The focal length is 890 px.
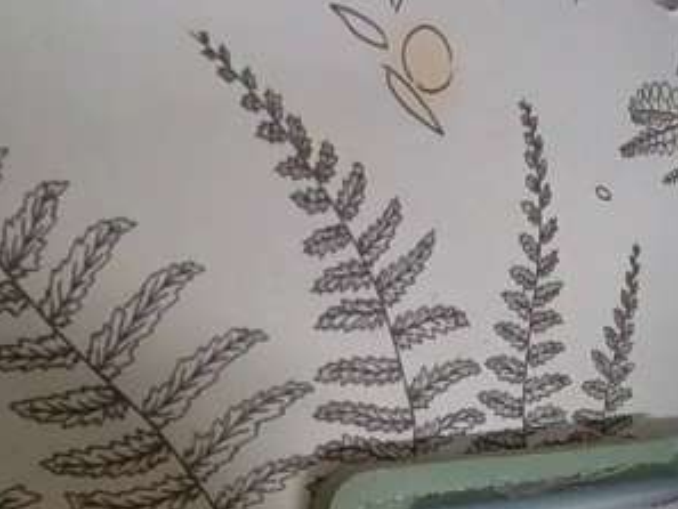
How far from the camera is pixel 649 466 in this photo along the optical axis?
4.84 inches

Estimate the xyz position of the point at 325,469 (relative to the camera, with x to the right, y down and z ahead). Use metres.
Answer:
(-0.002, 0.023, 0.094)

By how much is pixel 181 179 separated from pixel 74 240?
0.012 m

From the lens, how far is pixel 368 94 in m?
0.097

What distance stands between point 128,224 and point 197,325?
0.012 metres

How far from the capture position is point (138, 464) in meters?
0.081

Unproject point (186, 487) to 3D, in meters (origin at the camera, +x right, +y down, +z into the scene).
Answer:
(-0.015, 0.023, 0.084)

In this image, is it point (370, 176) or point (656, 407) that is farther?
point (656, 407)

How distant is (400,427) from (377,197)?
0.085 feet

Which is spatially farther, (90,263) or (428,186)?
(428,186)

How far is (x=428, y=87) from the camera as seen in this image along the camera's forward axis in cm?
10.2

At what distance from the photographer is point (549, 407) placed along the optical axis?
115mm

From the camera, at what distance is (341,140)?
0.311 feet

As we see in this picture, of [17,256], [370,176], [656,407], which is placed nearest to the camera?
[17,256]

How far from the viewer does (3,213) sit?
0.243 feet

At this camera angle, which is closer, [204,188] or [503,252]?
[204,188]

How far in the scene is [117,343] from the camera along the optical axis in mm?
80

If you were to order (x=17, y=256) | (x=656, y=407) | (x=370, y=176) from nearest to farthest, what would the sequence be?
(x=17, y=256), (x=370, y=176), (x=656, y=407)

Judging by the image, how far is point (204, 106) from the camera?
0.085 m

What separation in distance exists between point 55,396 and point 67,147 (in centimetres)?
2.2

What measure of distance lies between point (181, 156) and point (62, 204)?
1.2 centimetres

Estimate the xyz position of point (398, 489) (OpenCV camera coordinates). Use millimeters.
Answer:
(7, 26, 97)
